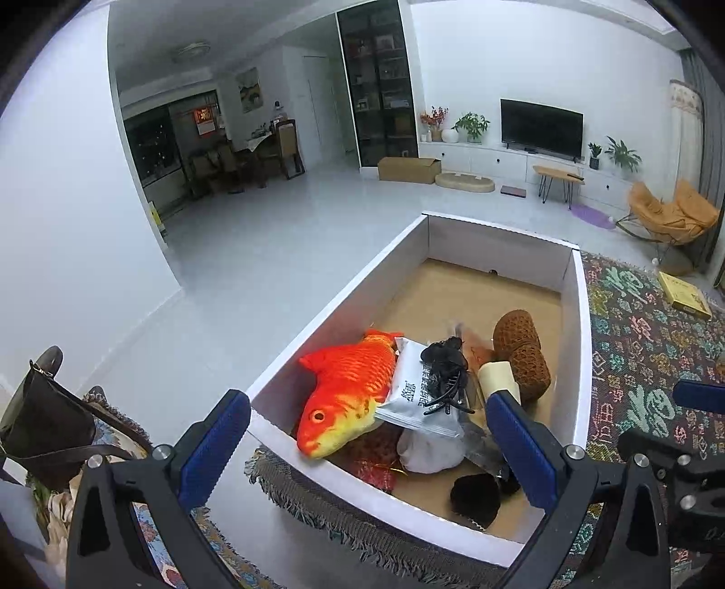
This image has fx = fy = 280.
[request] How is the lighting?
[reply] The room is brightly and evenly lit.
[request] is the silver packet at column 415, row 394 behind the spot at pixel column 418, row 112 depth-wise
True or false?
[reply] False
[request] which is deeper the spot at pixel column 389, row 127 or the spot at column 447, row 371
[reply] The spot at pixel column 389, row 127
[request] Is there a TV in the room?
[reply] Yes, there is
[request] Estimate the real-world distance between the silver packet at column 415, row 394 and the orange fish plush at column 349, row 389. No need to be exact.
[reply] 7 cm
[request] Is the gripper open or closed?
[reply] It is open
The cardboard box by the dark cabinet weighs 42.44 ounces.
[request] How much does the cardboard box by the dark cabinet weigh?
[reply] 42.44 ounces
